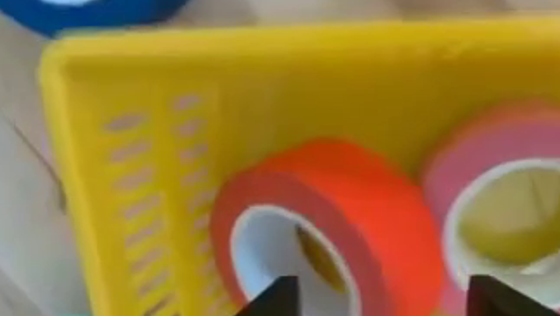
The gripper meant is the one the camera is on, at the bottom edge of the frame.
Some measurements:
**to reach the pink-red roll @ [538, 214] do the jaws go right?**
Yes.

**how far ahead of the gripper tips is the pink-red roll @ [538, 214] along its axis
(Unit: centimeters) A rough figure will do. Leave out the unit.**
6

